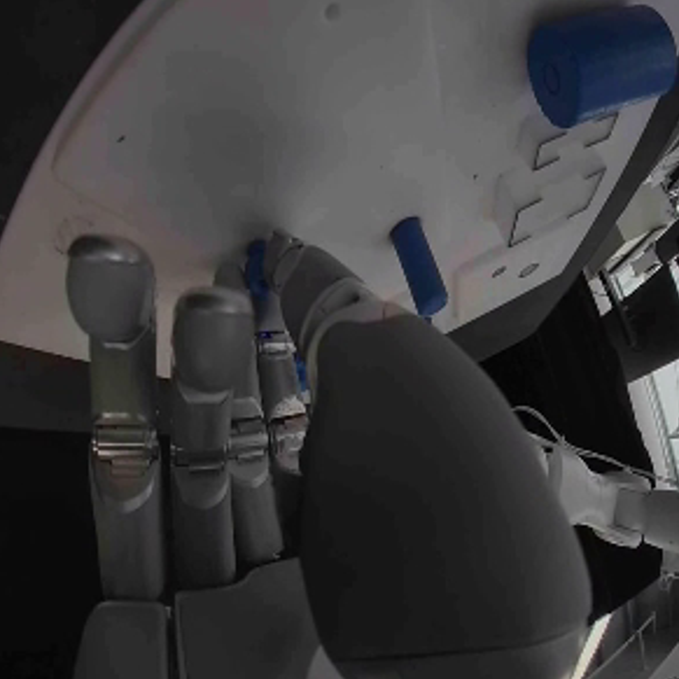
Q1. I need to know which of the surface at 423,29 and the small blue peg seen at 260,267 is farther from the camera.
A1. small blue peg seen at 260,267

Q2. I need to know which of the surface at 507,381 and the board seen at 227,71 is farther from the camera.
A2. surface at 507,381

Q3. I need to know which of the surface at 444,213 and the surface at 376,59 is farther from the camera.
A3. surface at 444,213

